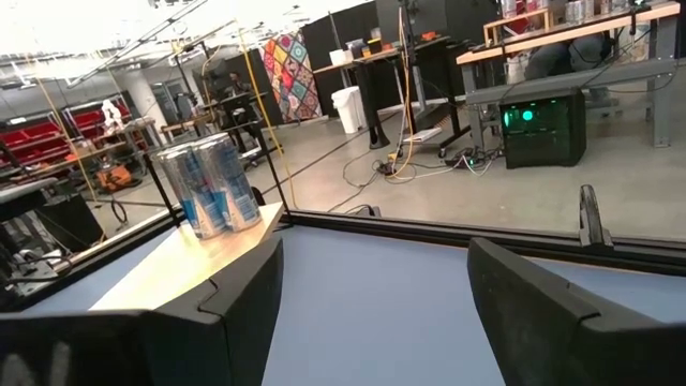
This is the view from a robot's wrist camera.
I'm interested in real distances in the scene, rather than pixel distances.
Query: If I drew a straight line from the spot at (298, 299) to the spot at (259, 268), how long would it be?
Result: 32.6 centimeters.
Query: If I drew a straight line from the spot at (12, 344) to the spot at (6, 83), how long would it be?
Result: 498.5 centimeters.
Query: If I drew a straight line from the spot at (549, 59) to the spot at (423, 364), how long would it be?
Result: 261.5 centimeters.
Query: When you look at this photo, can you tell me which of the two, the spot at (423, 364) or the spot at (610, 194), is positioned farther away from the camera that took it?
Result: The spot at (610, 194).
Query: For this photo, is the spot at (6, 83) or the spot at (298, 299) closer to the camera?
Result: The spot at (298, 299).
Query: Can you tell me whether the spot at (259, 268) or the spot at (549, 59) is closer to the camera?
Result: The spot at (259, 268).
